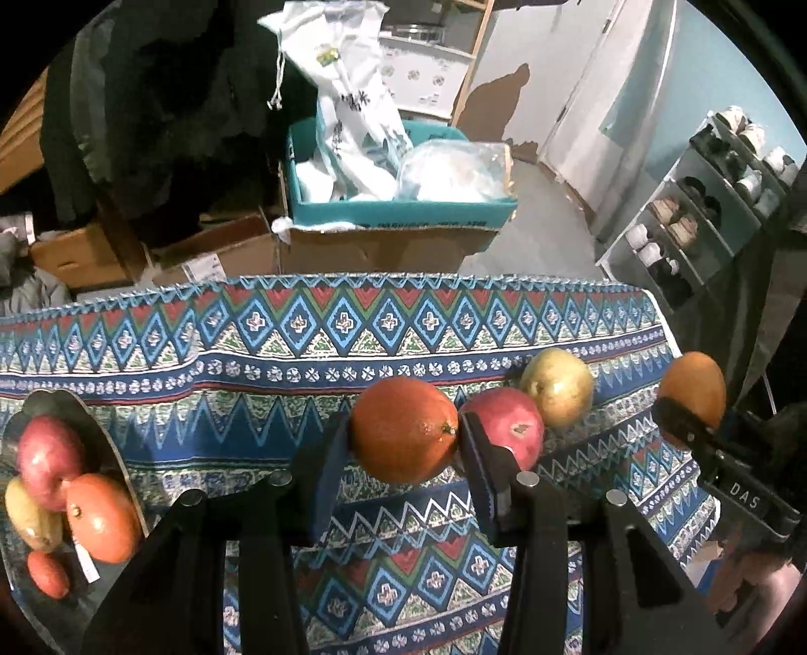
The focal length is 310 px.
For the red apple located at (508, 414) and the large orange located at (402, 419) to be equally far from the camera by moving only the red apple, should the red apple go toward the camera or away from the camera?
toward the camera
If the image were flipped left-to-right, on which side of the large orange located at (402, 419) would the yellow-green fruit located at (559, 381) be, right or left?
left
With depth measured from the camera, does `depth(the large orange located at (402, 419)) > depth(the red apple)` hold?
no
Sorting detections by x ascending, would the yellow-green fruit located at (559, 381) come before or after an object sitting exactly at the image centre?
after
